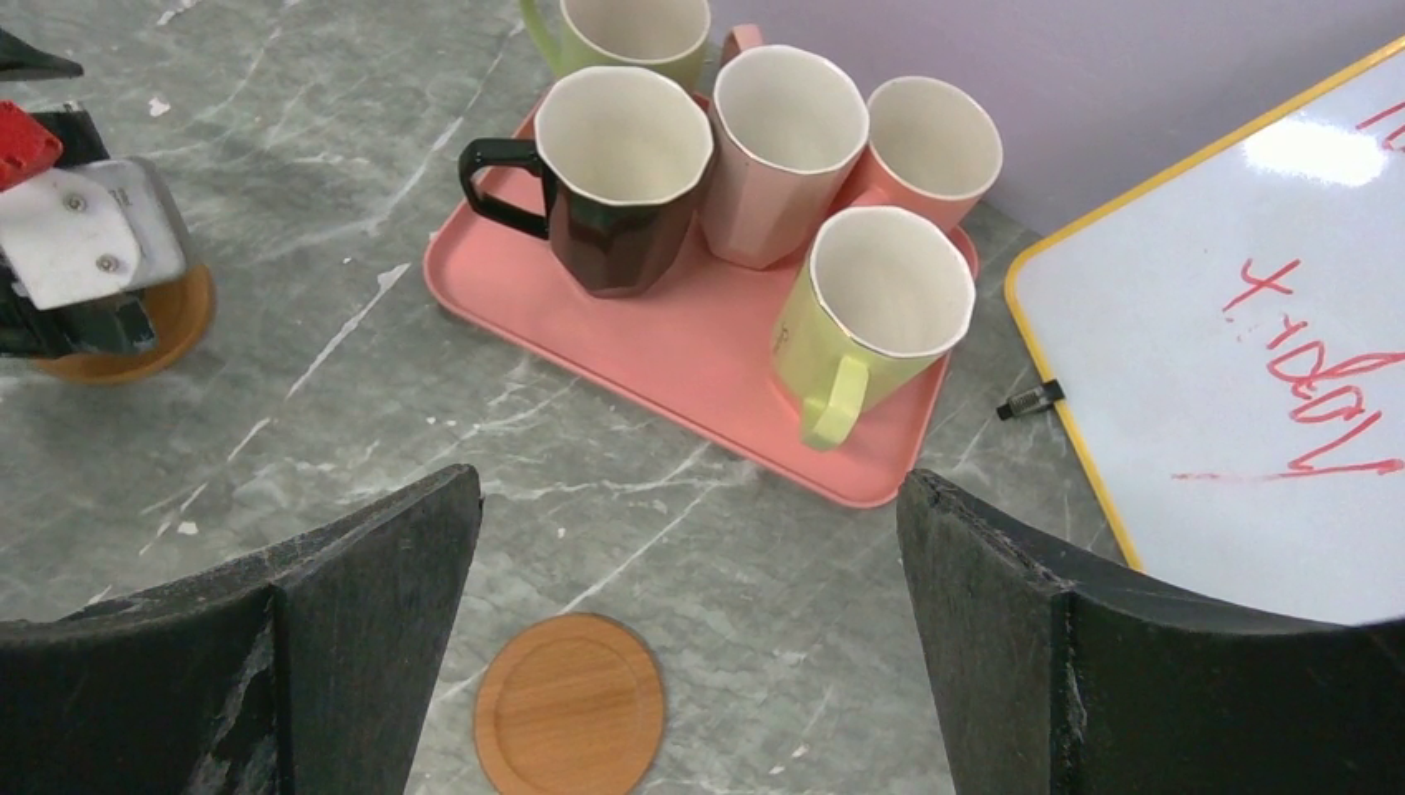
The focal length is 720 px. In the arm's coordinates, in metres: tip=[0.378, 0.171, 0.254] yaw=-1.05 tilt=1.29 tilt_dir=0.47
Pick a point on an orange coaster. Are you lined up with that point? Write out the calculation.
Orange coaster: at (569, 713)
Where the gripper would land if lowered straight down: (625, 618)
Gap right in the image ≈ -0.025 m
Gap up in the image ≈ -0.045 m
Image right, in the arm's axes = (cos(yaw), sin(yaw)) = (cos(-1.05), sin(-1.05)) = (0.498, -0.867)
Image up, in the arm's axes = (-sin(yaw), cos(yaw)) = (0.867, 0.498)
Move = gap right × image right + gap up × image up = -0.025 × (0.498, -0.867) + (-0.045) × (0.867, 0.498) = (-0.051, -0.001) m
Target = tip + move = (0.378, 0.171) + (-0.051, -0.001) = (0.327, 0.170) m
Length of the move = √((-0.051)² + (-0.001)²) = 0.051 m
Lined up (within 0.02 m)? 0.051 ≥ 0.02, so no
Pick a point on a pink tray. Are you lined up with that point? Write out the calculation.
Pink tray: at (670, 346)
Where the gripper would land if lowered straight down: (625, 618)
Gap right in the image ≈ 0.018 m
Gap up in the image ≈ 0.154 m
Image right, in the arm's axes = (cos(yaw), sin(yaw)) = (cos(-1.05), sin(-1.05)) = (0.498, -0.867)
Image up, in the arm's axes = (-sin(yaw), cos(yaw)) = (0.867, 0.498)
Move = gap right × image right + gap up × image up = 0.018 × (0.498, -0.867) + 0.154 × (0.867, 0.498) = (0.142, 0.061) m
Target = tip + move = (0.378, 0.171) + (0.142, 0.061) = (0.520, 0.232) m
Length of the move = √(0.142² + 0.061²) = 0.155 m
Lined up (within 0.02 m)? 0.155 ≥ 0.02, so no
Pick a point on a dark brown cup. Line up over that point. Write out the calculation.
Dark brown cup: at (617, 156)
Where the gripper would land if lowered straight down: (625, 618)
Gap right in the image ≈ -0.020 m
Gap up in the image ≈ 0.213 m
Image right, in the arm's axes = (cos(yaw), sin(yaw)) = (cos(-1.05), sin(-1.05)) = (0.498, -0.867)
Image up, in the arm's axes = (-sin(yaw), cos(yaw)) = (0.867, 0.498)
Move = gap right × image right + gap up × image up = -0.020 × (0.498, -0.867) + 0.213 × (0.867, 0.498) = (0.175, 0.123) m
Target = tip + move = (0.378, 0.171) + (0.175, 0.123) = (0.553, 0.294) m
Length of the move = √(0.175² + 0.123²) = 0.214 m
Lined up already (within 0.02 m)? 0.214 ≥ 0.02, so no
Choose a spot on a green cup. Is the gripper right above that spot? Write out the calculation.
Green cup: at (646, 33)
Where the gripper would land if lowered straight down: (625, 618)
Gap right in the image ≈ -0.010 m (measured in the arm's xy plane; from this camera angle, the point appears right of the landing spot)
Gap up in the image ≈ 0.304 m
Image right, in the arm's axes = (cos(yaw), sin(yaw)) = (cos(-1.05), sin(-1.05)) = (0.498, -0.867)
Image up, in the arm's axes = (-sin(yaw), cos(yaw)) = (0.867, 0.498)
Move = gap right × image right + gap up × image up = -0.010 × (0.498, -0.867) + 0.304 × (0.867, 0.498) = (0.259, 0.160) m
Target = tip + move = (0.378, 0.171) + (0.259, 0.160) = (0.637, 0.331) m
Length of the move = √(0.259² + 0.160²) = 0.304 m
Lined up (within 0.02 m)? 0.304 ≥ 0.02, so no
